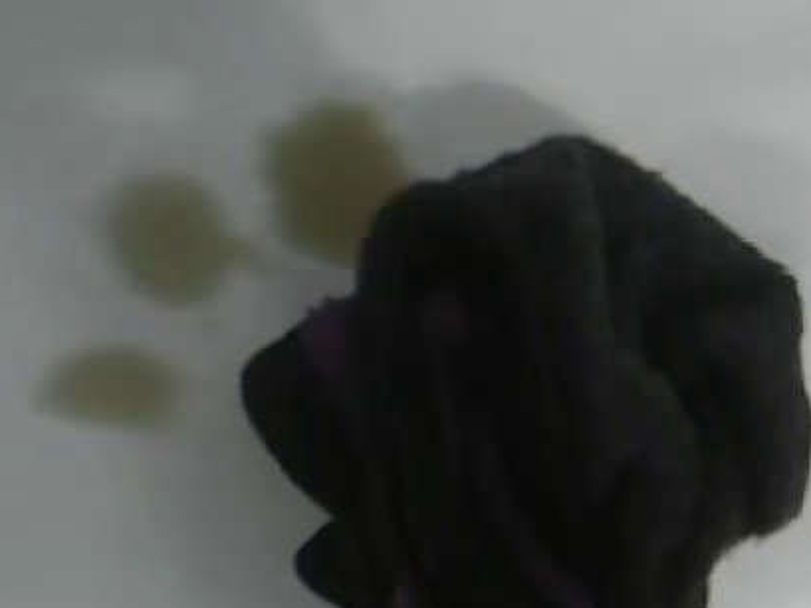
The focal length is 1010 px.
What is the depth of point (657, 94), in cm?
12.6
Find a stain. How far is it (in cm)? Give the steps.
Position in the image: (334, 161)
Edges: (288, 239), (373, 109)
Span in pixels = √((373 − 288)² + (239 − 109)²) = 155 px
Real span ≈ 2.0 cm
Distance = focal length × real span / span in pixels = 1010 × 2.0 / 155 = 13.0 cm
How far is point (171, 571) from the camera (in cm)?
14.1
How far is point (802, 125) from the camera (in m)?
0.127
